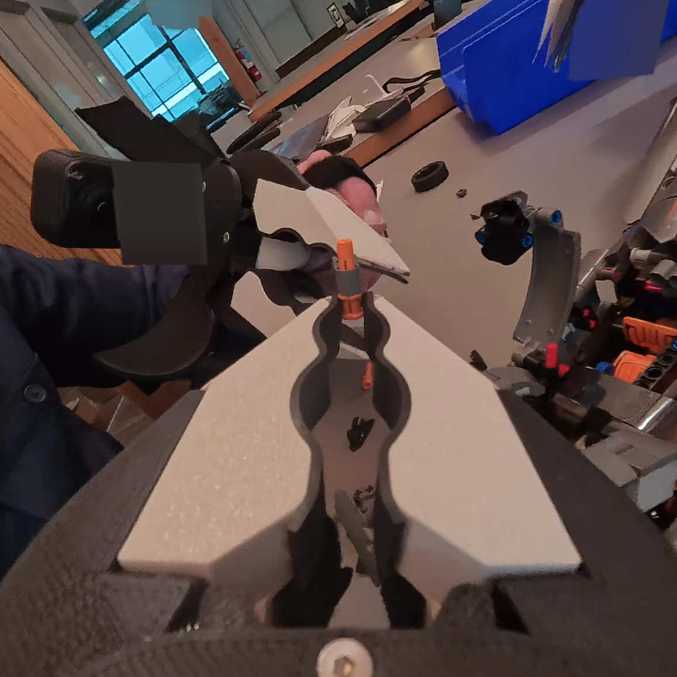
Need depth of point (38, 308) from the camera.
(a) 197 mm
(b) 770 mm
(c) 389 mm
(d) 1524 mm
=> (c)
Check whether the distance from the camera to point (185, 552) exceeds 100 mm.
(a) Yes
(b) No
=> (b)
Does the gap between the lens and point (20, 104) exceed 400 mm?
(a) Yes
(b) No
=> (a)
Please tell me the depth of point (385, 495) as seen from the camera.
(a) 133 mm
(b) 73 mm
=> (b)
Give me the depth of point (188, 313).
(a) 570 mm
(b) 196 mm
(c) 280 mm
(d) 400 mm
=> (d)
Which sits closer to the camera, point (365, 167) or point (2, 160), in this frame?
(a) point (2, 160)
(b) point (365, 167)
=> (a)
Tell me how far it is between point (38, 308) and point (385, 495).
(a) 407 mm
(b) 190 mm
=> (a)
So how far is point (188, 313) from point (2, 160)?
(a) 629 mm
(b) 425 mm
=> (b)
